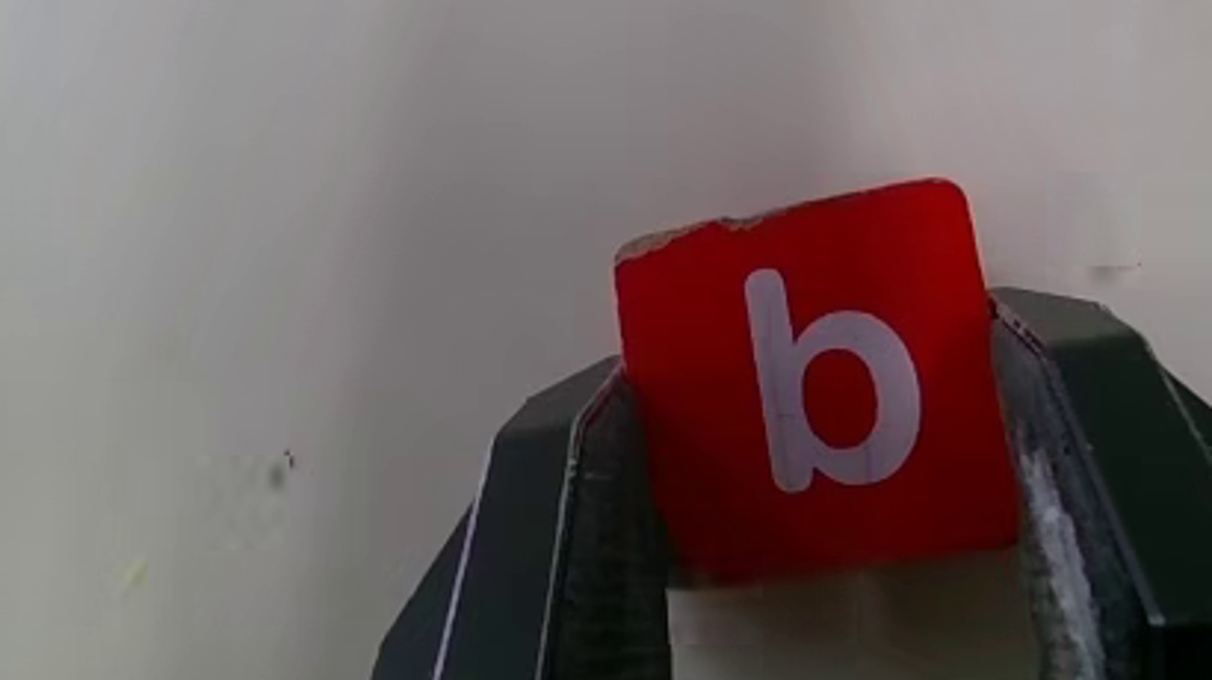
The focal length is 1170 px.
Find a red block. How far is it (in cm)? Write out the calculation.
Position in the image: (808, 341)
Edge pixels: (789, 208), (840, 568)
Size in pixels = √((840 − 789)² + (568 − 208)²) = 364 px
True size ≈ 3.1 cm
Depth = focal length × true size ÷ size in pixels = 1170 × 3.1 ÷ 364 = 10.0 cm
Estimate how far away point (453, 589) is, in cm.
7.2
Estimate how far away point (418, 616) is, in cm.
7.2
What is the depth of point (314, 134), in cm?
13.7
